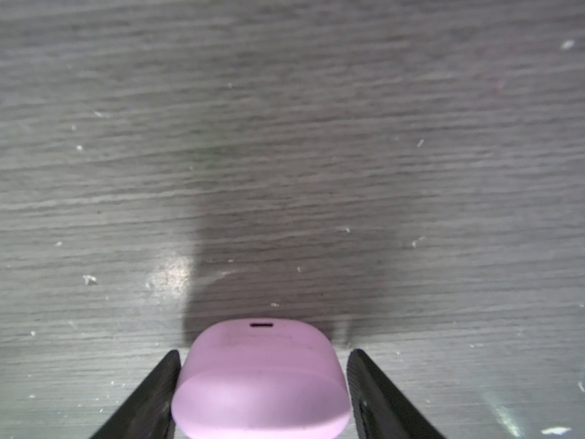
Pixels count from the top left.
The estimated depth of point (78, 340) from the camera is 93 mm.
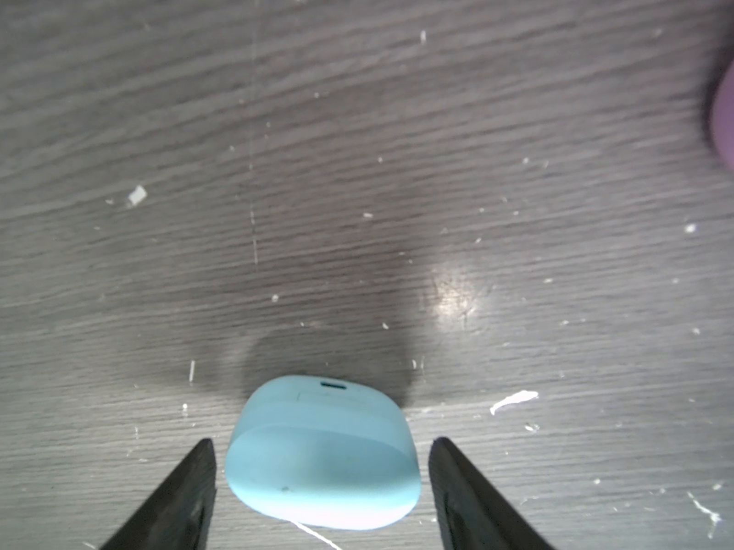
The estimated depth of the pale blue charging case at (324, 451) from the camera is 85 mm.
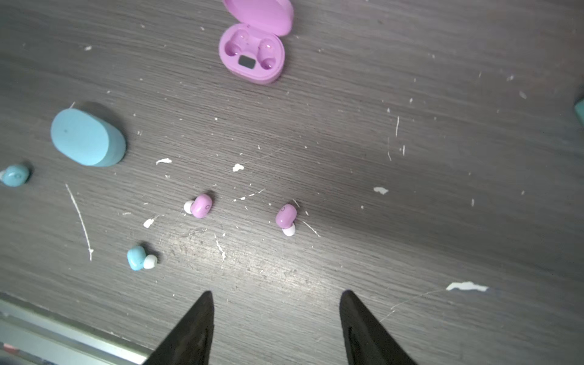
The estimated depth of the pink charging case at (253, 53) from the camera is 178 mm.
